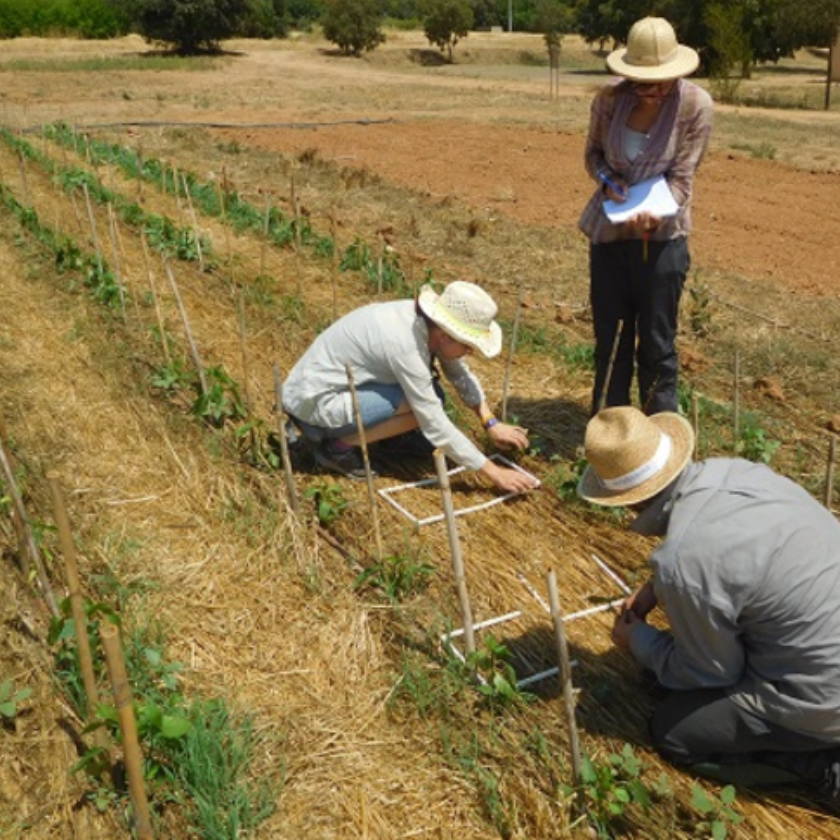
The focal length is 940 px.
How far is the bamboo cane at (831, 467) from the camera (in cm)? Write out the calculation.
Opposite edges: (833, 434), (826, 507)
Physical size ~ 26.9 cm
Size in the image = sqrt((833 - 826)**2 + (507 - 434)**2) = 73 px
Distance = focal length * physical size / size in the image = 940 * 26.9 / 73 = 346.4 cm
